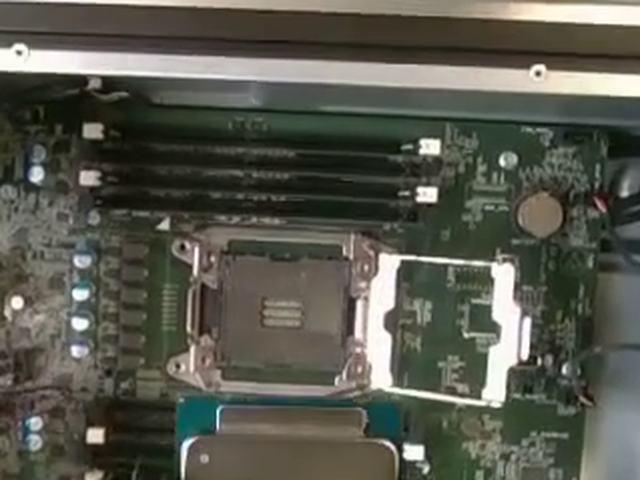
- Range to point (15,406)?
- roughly 14.0 in
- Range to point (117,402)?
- roughly 14.0 in
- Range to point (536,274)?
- roughly 14.9 in
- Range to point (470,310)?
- roughly 14.8 in
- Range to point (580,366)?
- roughly 15.0 in
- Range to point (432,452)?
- roughly 14.8 in
